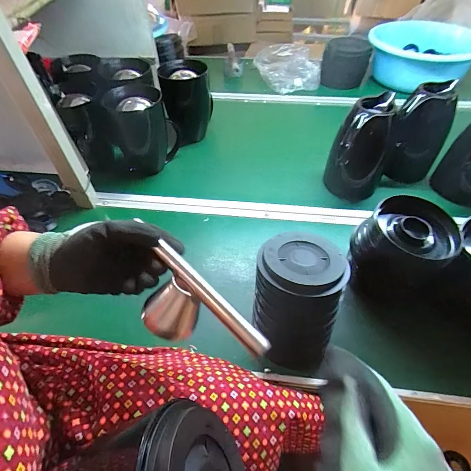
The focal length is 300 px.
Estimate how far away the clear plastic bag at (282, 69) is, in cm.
110.5
